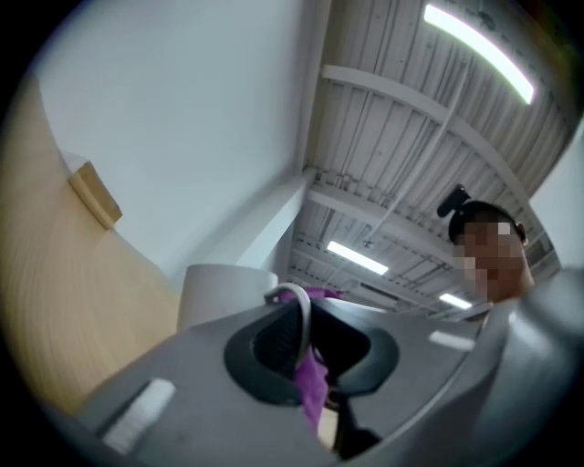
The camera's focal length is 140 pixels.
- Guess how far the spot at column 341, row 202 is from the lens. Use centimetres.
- Close to 187.9 centimetres.
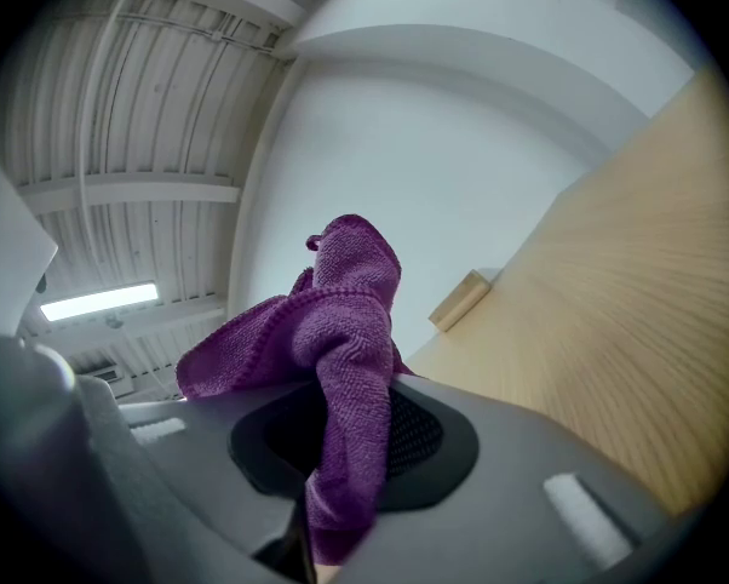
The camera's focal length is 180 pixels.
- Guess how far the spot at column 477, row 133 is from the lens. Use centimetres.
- Close to 48.2 centimetres.
